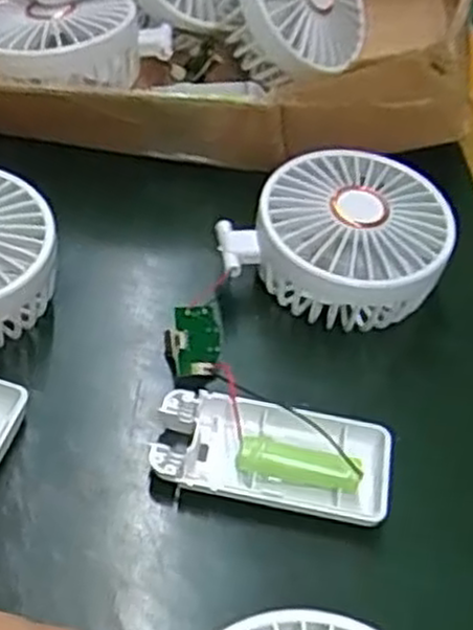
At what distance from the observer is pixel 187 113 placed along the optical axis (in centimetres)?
40.1

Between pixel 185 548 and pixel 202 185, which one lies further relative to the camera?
pixel 202 185

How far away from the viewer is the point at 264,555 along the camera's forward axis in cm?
30.9

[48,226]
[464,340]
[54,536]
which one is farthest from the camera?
[464,340]

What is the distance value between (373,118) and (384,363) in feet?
0.417

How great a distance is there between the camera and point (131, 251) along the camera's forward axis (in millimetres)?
414

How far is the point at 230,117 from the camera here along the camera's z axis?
404 mm

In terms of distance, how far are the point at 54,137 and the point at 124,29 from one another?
65 mm

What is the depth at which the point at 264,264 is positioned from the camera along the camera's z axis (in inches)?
14.90

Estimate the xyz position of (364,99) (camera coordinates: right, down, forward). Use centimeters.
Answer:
(6.2, -10.4, 41.0)

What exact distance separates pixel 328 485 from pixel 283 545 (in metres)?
0.030

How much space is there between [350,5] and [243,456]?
0.295m

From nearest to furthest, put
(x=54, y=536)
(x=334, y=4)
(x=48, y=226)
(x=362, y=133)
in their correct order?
(x=54, y=536) < (x=48, y=226) < (x=362, y=133) < (x=334, y=4)

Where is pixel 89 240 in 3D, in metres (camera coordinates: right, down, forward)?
(-0.076, -0.038, 0.418)

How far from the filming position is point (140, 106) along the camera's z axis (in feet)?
1.302

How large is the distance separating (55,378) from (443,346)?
7.06 inches

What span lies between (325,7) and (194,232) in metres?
0.151

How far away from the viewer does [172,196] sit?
0.439 metres

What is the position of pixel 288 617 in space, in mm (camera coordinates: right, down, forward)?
(16, 91, 234)

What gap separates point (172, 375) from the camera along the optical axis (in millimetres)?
352

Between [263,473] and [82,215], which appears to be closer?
[263,473]

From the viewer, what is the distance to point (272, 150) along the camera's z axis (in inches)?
17.08

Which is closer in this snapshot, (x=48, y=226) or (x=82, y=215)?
(x=48, y=226)
